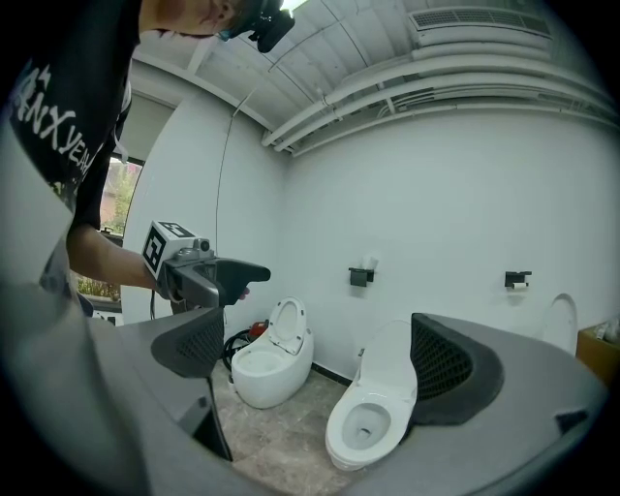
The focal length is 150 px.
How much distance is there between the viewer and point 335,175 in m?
1.485

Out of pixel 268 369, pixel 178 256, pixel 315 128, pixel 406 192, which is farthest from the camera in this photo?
pixel 315 128

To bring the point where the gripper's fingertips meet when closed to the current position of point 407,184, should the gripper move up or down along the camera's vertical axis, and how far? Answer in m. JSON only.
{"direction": "up", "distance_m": 0.513}

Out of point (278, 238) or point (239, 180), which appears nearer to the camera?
point (239, 180)

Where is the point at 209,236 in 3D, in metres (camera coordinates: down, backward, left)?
(-0.038, -1.203, 0.959)

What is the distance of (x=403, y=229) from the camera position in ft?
3.296

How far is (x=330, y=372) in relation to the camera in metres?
1.097

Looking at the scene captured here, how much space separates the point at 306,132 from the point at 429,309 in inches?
79.80

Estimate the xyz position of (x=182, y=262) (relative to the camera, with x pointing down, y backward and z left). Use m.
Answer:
(0.031, -0.169, 0.188)

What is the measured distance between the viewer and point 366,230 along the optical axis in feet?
3.898

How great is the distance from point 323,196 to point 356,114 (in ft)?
3.870

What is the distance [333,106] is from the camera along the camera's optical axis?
119.9cm

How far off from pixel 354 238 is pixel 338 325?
788mm

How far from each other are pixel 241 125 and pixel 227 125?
0.202 metres

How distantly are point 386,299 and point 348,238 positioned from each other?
596 millimetres

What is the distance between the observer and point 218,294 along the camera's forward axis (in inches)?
4.82

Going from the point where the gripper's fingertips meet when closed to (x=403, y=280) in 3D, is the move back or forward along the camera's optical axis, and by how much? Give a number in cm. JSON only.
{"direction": "forward", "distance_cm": 83.7}

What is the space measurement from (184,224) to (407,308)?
1905 millimetres

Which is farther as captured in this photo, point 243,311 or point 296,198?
point 296,198

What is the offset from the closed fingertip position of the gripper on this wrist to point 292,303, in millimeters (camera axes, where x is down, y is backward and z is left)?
(461, -1027, 159)

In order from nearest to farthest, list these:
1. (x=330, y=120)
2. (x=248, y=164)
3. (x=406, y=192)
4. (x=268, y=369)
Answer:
(x=268, y=369), (x=406, y=192), (x=330, y=120), (x=248, y=164)

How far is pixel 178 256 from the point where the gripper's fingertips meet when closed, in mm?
200

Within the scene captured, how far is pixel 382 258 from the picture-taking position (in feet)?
3.513

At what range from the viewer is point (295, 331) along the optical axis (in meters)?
0.979

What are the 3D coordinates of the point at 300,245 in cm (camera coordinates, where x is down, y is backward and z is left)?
(5.1, -160.9, 12.8)

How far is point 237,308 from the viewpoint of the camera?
4.413ft

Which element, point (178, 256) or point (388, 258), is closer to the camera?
point (178, 256)
